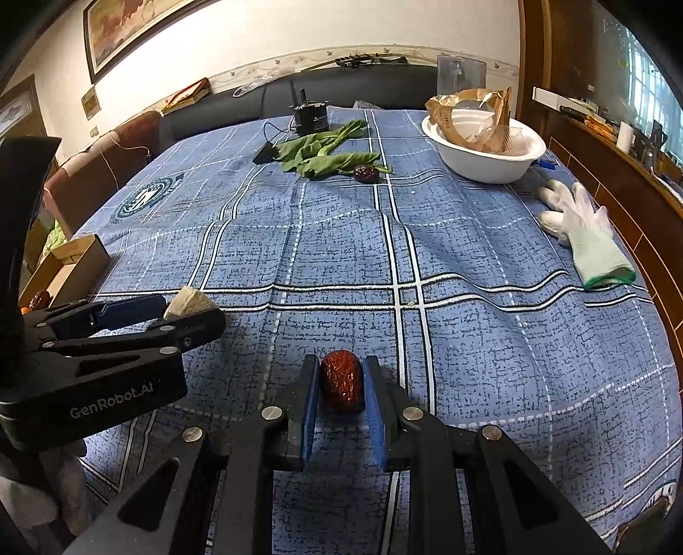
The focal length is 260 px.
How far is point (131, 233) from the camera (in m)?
0.247
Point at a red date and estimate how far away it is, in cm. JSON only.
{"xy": [342, 387], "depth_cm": 11.0}
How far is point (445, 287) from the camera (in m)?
0.149
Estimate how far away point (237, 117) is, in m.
1.059
